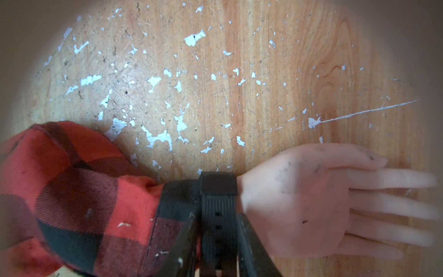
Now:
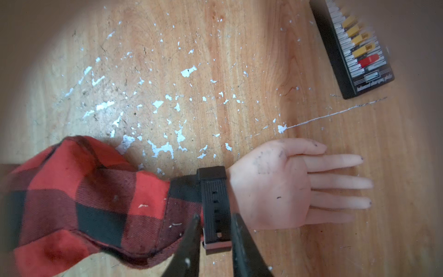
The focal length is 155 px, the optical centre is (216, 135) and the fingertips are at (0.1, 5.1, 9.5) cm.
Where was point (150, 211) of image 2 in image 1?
[133, 233]
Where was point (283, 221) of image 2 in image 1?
[307, 251]
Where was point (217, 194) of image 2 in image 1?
[222, 216]
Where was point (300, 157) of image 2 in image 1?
[343, 170]
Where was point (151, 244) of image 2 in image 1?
[132, 274]
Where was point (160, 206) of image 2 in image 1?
[145, 227]
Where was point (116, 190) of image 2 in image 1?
[92, 200]
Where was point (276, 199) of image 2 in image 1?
[302, 224]
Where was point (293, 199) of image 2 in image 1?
[324, 224]
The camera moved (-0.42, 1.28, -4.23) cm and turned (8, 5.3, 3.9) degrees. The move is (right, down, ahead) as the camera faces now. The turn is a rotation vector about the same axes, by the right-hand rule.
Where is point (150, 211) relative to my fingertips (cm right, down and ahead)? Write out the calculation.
In image 1: (133, 233)
Lens distortion: small
Corrected for the turn = (133, 233) rotated by (-8, -5.3, -3.9) degrees = (111, 281)
Disparity in y = 281 - 211 = 70 px
Pixels from centre = 281 - 135 = 146 px
Depth = (focal length * move down - pixels from centre * move ahead) / disparity = (155 * 1.28 - 146 * (-4.23)) / 70 = (198.4 - (-617.58)) / 70 = 815.98 / 70 = 11.7 cm
Right of the camera ≈ -5.0 cm
Down from the camera ≈ 5.4 cm
Offset = (right, down, depth) - fingertips = (-5.0, 5.4, 11.7) - (0.1, 5.1, 9.5) = (-5.1, 0.3, 2.2) cm
Would closing now pinch that exact spot? no
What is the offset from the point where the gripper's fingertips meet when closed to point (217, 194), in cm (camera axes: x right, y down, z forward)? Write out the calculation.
In image 1: (222, 216)
Lens distortion: small
Corrected for the turn = (222, 216) rotated by (-8, -5.3, -3.9) degrees = (214, 246)
Disparity in y = 246 - 194 = 52 px
Pixels from centre = 246 - 135 = 111 px
Depth = (focal length * move down - pixels from centre * move ahead) / disparity = (155 * 1.28 - 111 * (-4.23)) / 52 = (198.4 - (-469.53)) / 52 = 667.93 / 52 = 12.8 cm
Right of the camera ≈ 0.1 cm
Down from the camera ≈ 4.5 cm
Offset = (right, down, depth) - fingertips = (0.1, 4.5, 12.8) - (0.1, 5.1, 9.5) = (0.0, -0.6, 3.3) cm
Would closing now pinch that exact spot? no
